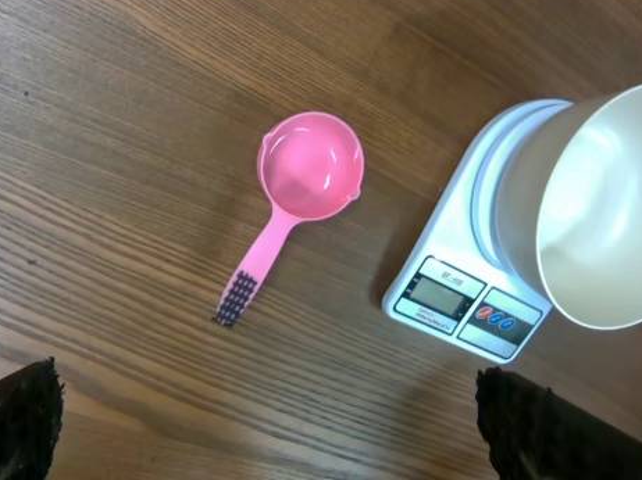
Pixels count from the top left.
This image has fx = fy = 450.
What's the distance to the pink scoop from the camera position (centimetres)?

32.9

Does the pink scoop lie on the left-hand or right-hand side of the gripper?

right

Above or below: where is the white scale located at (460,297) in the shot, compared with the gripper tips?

above

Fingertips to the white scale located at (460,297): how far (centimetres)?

32.1

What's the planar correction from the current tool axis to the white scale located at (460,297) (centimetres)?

15.2 right; 14.4 down

